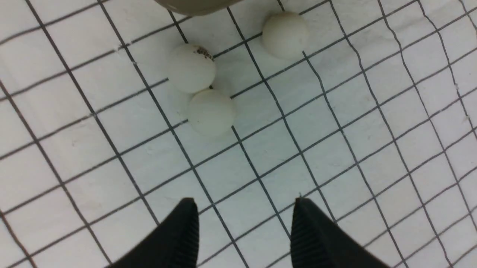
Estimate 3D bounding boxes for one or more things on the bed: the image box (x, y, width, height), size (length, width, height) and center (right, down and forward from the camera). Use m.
white ball: [262, 12, 48, 48]; [0.035, 0.033, 0.037]; [0.037, -0.080, 0.289] m

